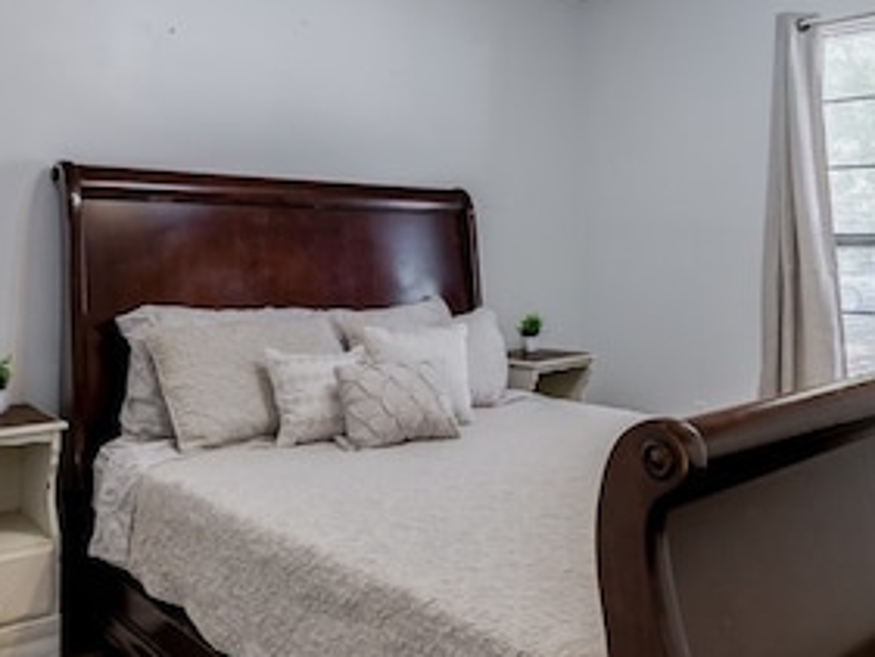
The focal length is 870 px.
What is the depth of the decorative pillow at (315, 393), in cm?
266.6
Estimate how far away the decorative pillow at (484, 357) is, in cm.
333.8
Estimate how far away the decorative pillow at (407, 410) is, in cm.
266.9
